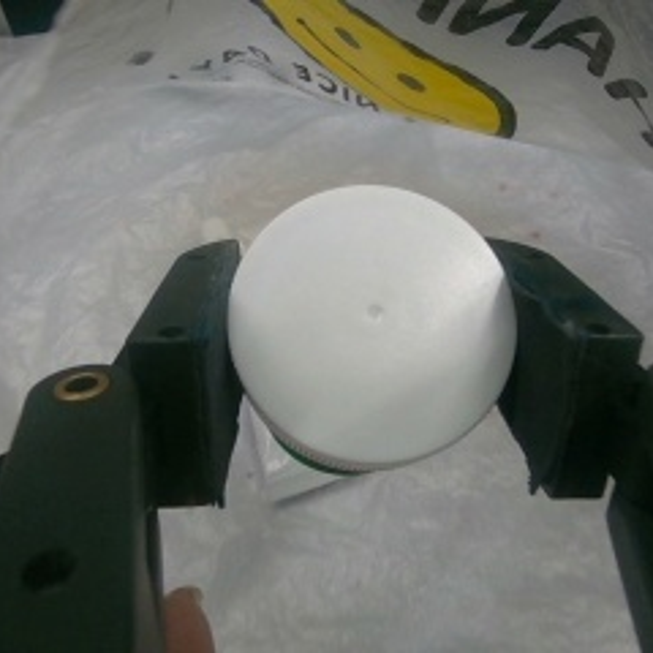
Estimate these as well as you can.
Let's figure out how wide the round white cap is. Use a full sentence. For the round white cap, the width is 3.7 centimeters.
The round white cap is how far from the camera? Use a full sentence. Seen from the camera, the round white cap lies at a depth of 7.2 centimeters.
